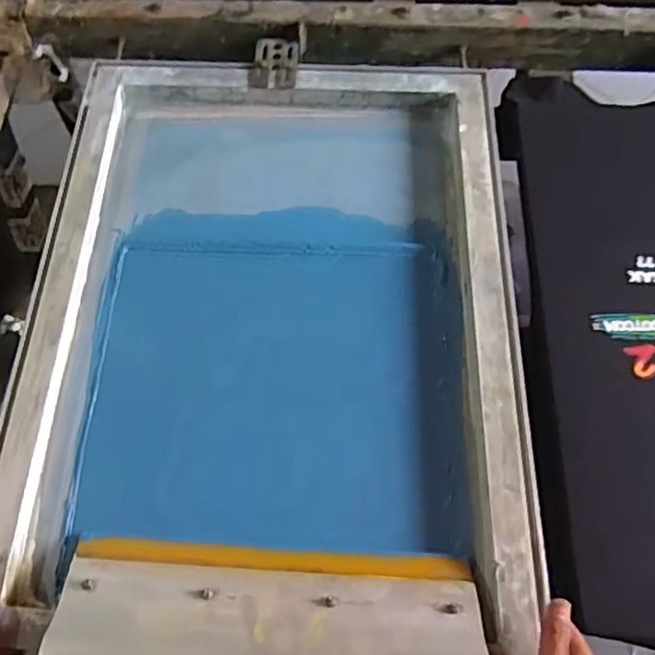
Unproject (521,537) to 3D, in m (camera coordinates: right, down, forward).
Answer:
(0.158, 0.174, 0.530)

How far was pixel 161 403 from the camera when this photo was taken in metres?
0.591

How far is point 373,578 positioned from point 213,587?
13.0 centimetres

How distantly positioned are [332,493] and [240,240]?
29.1 centimetres

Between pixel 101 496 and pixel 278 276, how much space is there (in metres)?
0.285

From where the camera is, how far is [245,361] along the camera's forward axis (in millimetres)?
620

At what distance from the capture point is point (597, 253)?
0.720 metres

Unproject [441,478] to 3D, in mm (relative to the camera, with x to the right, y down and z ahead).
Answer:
(100, 137, 573)

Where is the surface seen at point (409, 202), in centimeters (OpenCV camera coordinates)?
(8.8, -13.6, 73.7)

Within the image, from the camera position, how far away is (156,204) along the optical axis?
2.345ft

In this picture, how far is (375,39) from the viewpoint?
2.745ft

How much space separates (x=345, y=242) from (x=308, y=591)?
1.204ft

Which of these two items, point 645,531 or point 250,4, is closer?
point 645,531

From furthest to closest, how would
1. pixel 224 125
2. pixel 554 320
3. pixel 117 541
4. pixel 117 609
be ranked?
pixel 224 125, pixel 554 320, pixel 117 541, pixel 117 609

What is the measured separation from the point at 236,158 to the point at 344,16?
0.762 ft

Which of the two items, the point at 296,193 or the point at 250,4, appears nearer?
the point at 296,193

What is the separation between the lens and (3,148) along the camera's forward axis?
34.87 inches

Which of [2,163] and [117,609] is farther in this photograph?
[2,163]

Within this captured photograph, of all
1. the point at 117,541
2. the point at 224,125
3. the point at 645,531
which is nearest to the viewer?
the point at 117,541

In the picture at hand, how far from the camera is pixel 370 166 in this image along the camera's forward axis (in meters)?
0.760

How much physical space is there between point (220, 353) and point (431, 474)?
0.759 ft

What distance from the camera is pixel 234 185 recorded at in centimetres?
73.4

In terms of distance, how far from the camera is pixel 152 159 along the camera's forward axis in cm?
74.8
